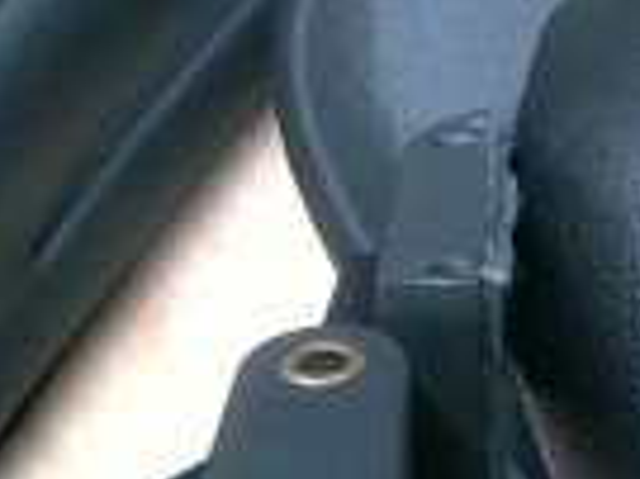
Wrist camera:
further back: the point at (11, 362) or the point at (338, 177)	point at (11, 362)
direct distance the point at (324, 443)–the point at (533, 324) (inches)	1.3
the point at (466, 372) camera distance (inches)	3.0
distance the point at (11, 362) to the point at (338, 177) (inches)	3.4
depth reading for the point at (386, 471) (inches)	2.5
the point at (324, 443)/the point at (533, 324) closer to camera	point at (324, 443)
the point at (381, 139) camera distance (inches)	5.7
